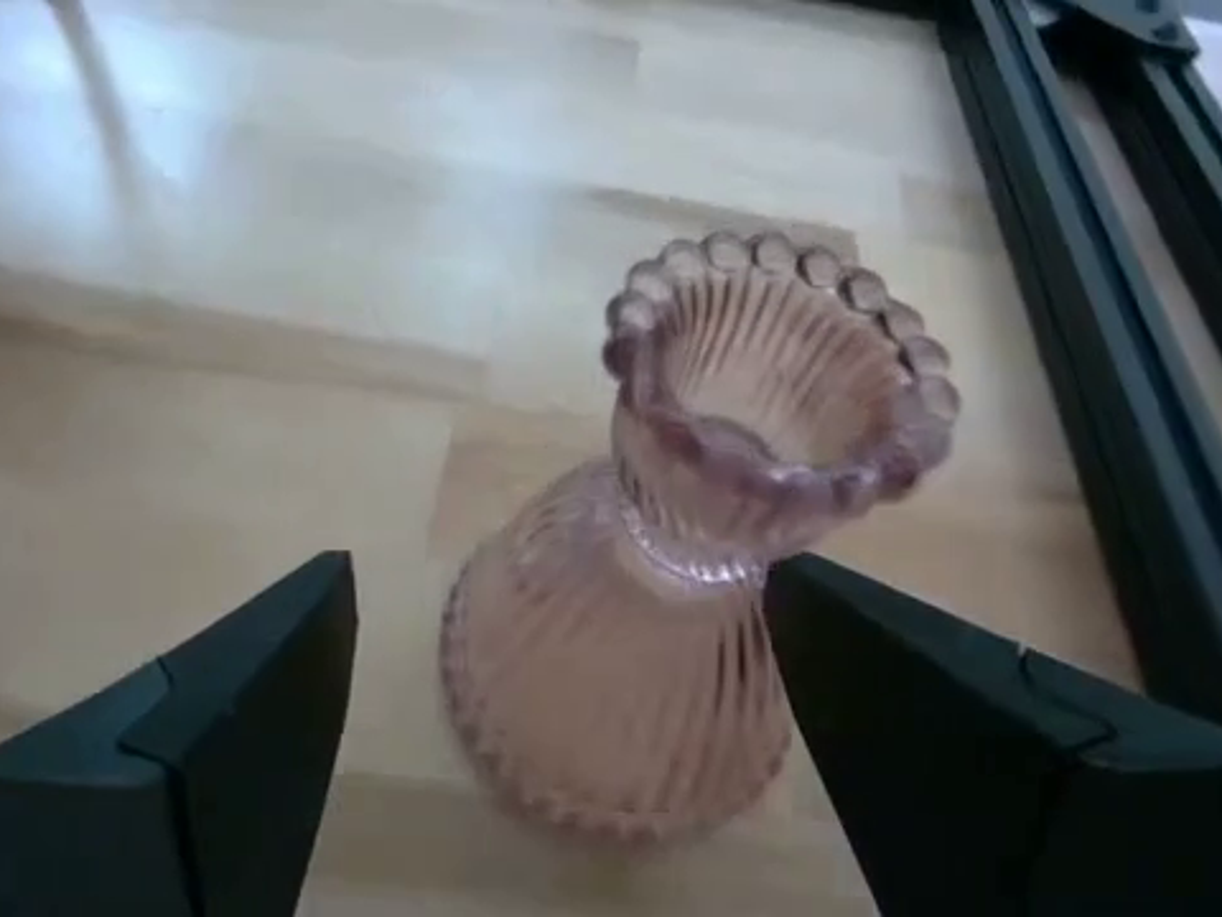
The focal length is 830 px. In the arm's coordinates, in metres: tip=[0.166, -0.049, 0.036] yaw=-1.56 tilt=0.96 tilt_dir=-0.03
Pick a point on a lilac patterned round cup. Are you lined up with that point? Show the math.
Lilac patterned round cup: pixel (787, 406)
Where the gripper would land if lowered straight down: (553, 679)
Gap right in the picture ~ 0.025 m
Gap up in the picture ~ 0.018 m
Picture right, in the arm's axes = (cos(yaw), sin(yaw)) = (cos(-1.56), sin(-1.56)) = (0.011, -1.000)
Picture up, in the arm's axes = (-sin(yaw), cos(yaw)) = (1.000, 0.011)
Move = gap right * picture right + gap up * picture up = 0.025 * (0.011, -1.000) + 0.018 * (1.000, 0.011) = (0.018, -0.025) m
New position = tip + move = (0.166, -0.049) + (0.018, -0.025) = (0.184, -0.074) m
Length of the move = sqrt(0.018**2 + (-0.025)**2) = 0.031 m
Lined up (within 0.02 m)? 0.031 >= 0.02, so no
